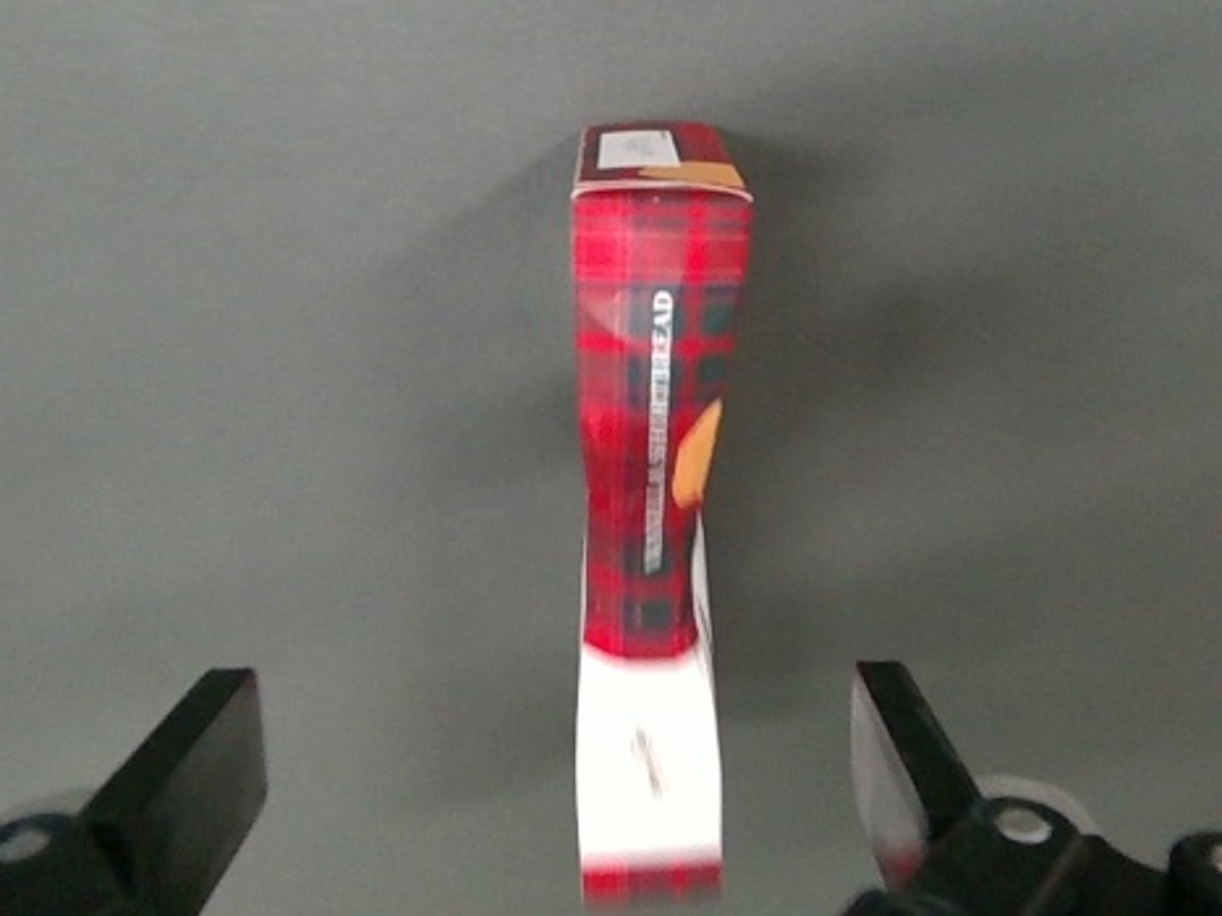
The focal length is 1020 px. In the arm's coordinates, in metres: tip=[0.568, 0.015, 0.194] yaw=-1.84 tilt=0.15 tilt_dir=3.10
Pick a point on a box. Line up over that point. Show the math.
Box: pixel (658, 464)
Spot straight below the gripper: (564, 335)
Gap right in the image ≈ 0.023 m
Gap up in the image ≈ 0.000 m
Image right, in the arm's axes = (cos(yaw), sin(yaw)) = (cos(-1.84), sin(-1.84)) = (-0.266, -0.964)
Image up, in the arm's axes = (-sin(yaw), cos(yaw)) = (0.964, -0.266)
Move = gap right × image right + gap up × image up = 0.023 × (-0.266, -0.964) + 0.000 × (0.964, -0.266) = (-0.006, -0.022) m
Goal = tip + move = (0.568, 0.015) + (-0.006, -0.022) = (0.562, -0.007) m
Distance to move = √((-0.006)² + (-0.022)²) = 0.023 m
Already lined up (within 0.02 m)? 0.023 ≥ 0.02, so no
